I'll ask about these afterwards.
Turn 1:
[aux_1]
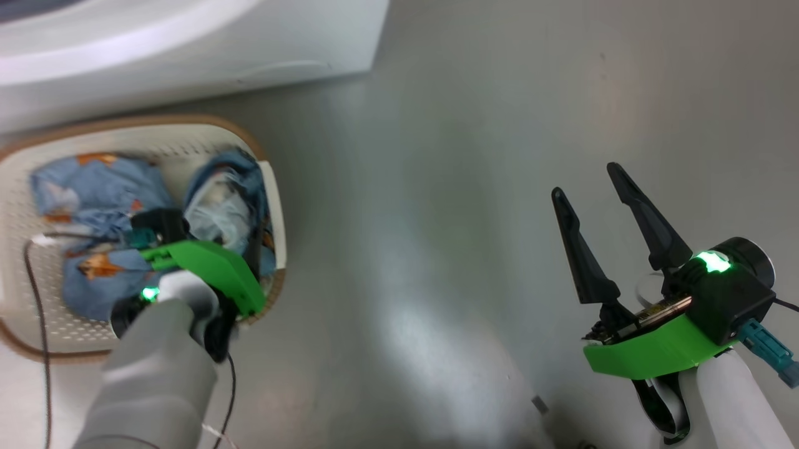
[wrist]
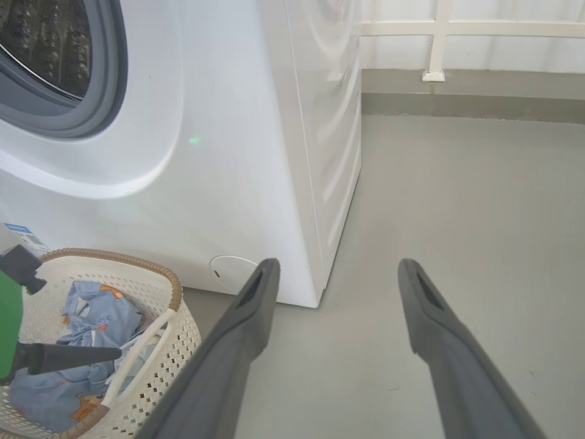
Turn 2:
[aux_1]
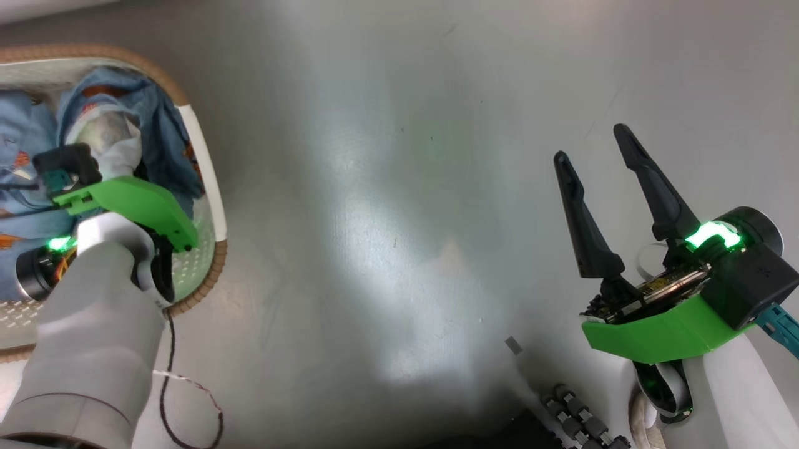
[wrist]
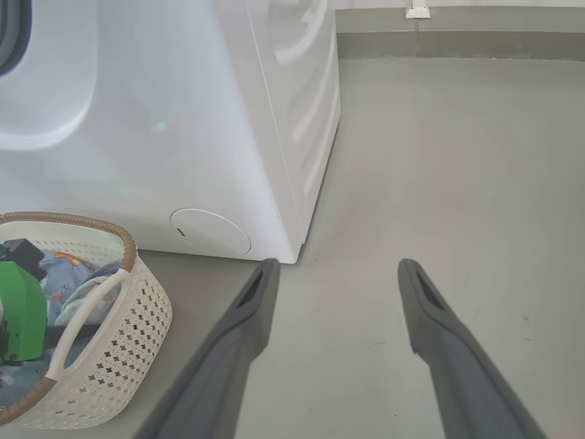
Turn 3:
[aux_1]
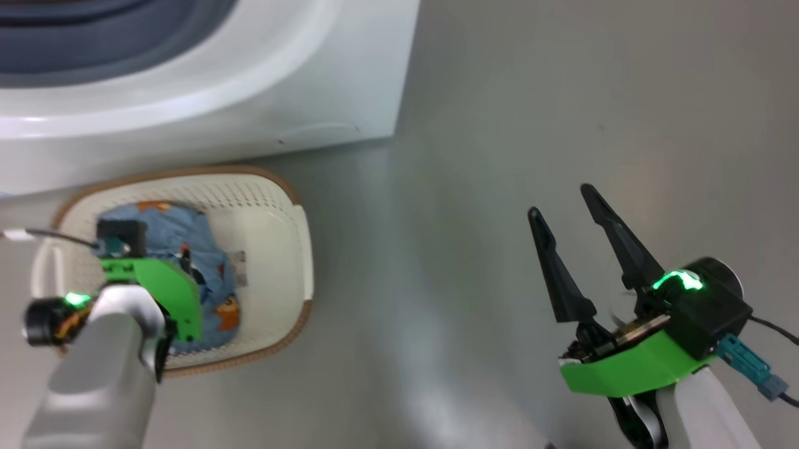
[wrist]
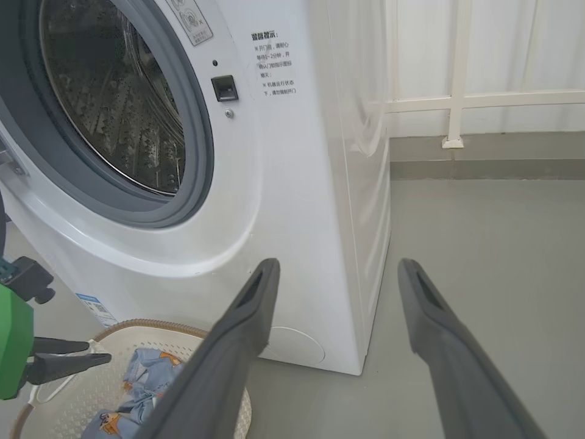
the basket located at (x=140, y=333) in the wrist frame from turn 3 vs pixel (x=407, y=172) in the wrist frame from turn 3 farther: Pixel (x=407, y=172) in the wrist frame from turn 3.
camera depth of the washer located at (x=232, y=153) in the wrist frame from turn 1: 290mm.
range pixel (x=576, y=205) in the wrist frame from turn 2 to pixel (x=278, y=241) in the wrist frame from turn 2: 473mm.
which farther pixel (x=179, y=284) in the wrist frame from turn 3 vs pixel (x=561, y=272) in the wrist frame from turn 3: Pixel (x=561, y=272) in the wrist frame from turn 3.
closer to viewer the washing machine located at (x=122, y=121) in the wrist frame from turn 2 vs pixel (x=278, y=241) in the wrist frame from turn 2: The washing machine located at (x=122, y=121) in the wrist frame from turn 2.
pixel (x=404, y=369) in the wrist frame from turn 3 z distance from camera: 480mm.
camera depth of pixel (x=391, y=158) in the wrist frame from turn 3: 1030mm.
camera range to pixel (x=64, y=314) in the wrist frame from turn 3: 807mm.
